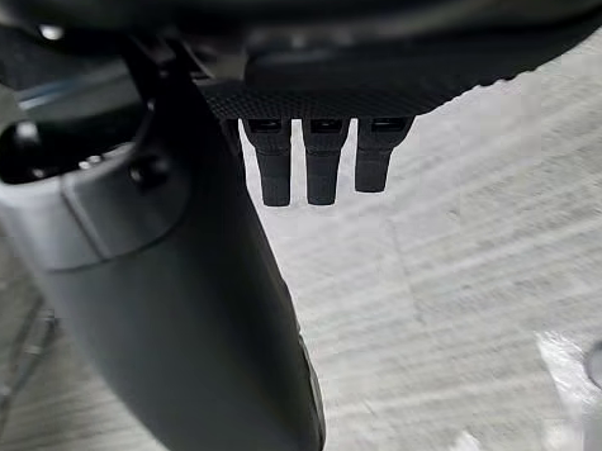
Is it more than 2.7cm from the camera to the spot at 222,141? Yes.
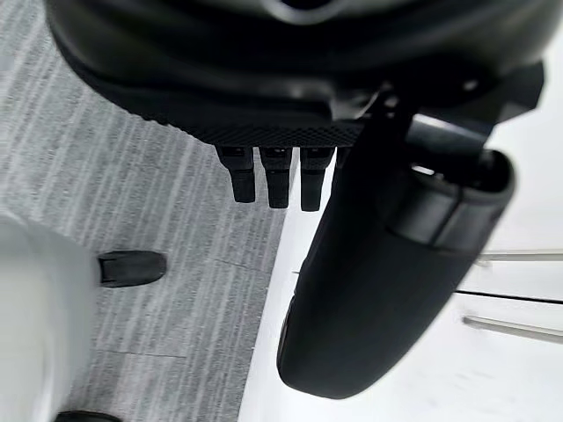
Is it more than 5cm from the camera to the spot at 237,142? Yes.
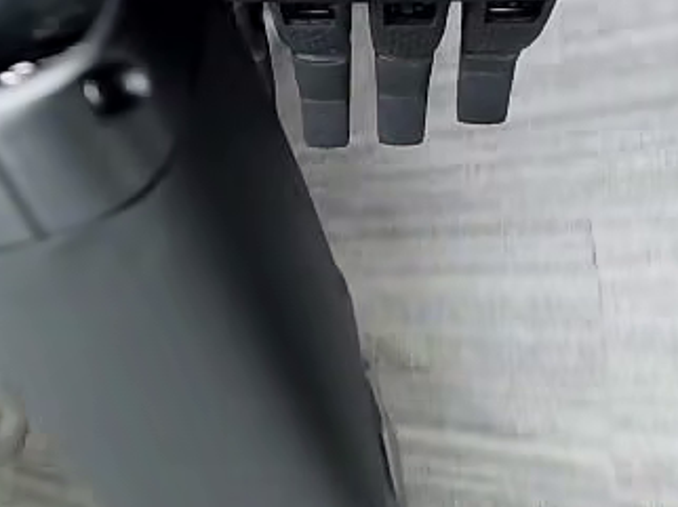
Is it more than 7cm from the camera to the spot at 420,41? Yes.
